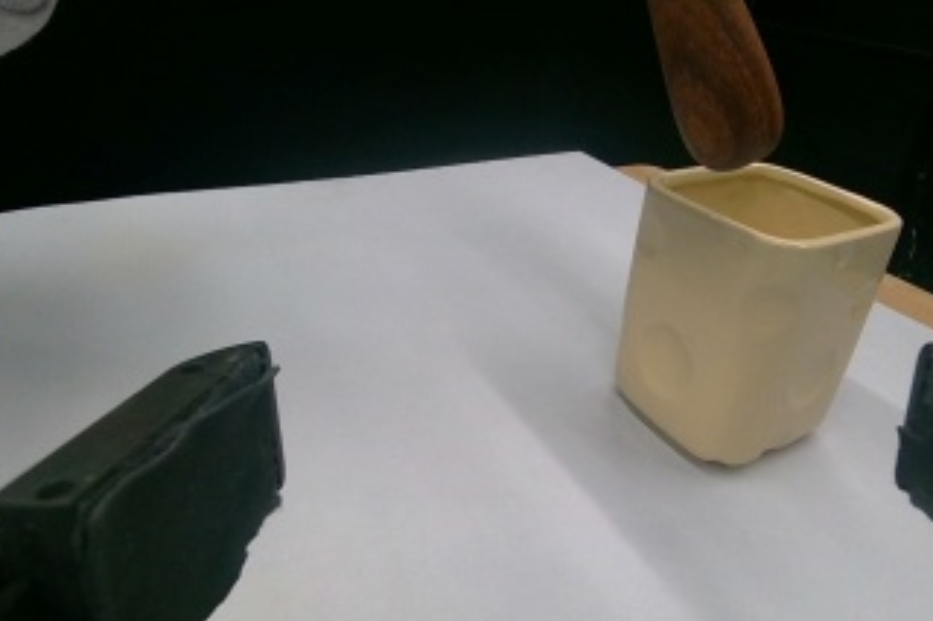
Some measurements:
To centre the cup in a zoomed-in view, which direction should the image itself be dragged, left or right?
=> Left.
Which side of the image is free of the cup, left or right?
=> Left.
